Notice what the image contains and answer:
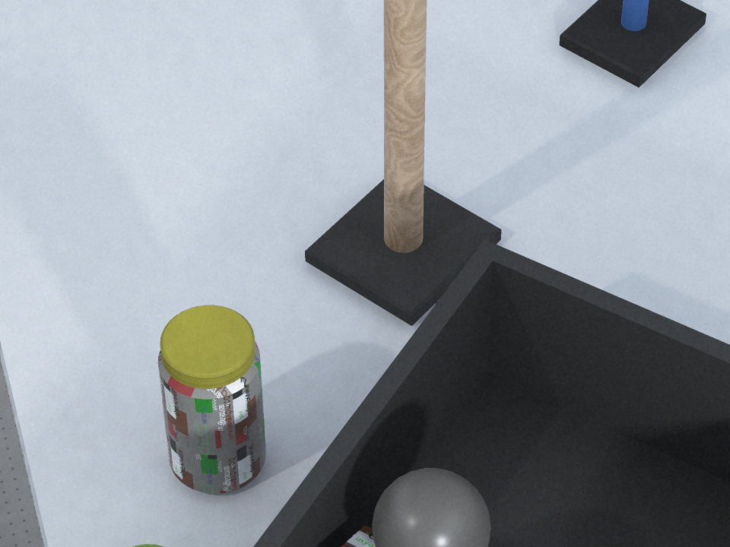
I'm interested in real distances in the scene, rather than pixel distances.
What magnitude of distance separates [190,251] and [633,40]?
38.9 cm

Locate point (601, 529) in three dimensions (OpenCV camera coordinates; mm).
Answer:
(154, 167, 1593)

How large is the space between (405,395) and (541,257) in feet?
0.823

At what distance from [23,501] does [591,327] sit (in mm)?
1101

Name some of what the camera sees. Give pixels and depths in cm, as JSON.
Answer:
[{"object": "jar", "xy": [212, 399], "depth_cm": 153.4}]

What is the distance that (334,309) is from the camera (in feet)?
5.649

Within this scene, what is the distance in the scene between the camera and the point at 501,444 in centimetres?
163.9

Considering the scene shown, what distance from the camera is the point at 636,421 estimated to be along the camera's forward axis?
5.334 ft

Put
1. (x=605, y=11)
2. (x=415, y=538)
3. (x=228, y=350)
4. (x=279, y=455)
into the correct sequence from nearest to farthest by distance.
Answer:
(x=415, y=538), (x=228, y=350), (x=279, y=455), (x=605, y=11)

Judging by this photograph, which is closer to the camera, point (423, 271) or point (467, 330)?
point (467, 330)

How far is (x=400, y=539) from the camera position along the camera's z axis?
4.736 feet

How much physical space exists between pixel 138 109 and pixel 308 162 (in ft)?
0.464

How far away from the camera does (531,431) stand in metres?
1.646

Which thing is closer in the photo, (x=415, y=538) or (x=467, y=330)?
(x=415, y=538)

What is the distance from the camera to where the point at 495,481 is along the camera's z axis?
161.9 cm

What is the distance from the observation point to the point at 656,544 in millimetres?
1585

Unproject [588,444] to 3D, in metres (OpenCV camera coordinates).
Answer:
(0.150, 0.114, 1.639)

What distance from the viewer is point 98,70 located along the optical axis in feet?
6.174
